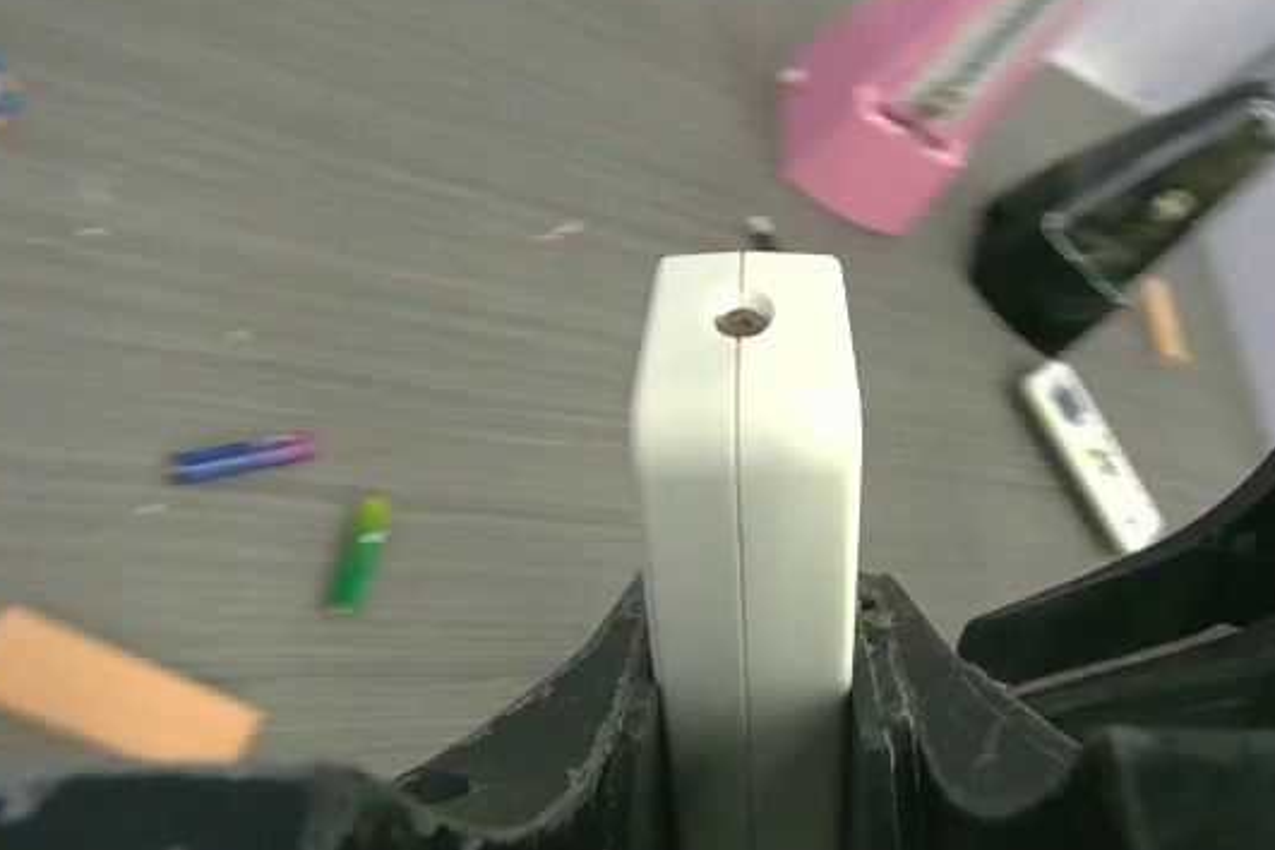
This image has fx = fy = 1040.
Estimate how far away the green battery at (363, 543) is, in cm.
37.0
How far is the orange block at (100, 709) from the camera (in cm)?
28.7
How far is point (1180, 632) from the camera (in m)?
0.290
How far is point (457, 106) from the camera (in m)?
0.476
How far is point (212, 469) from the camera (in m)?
0.345
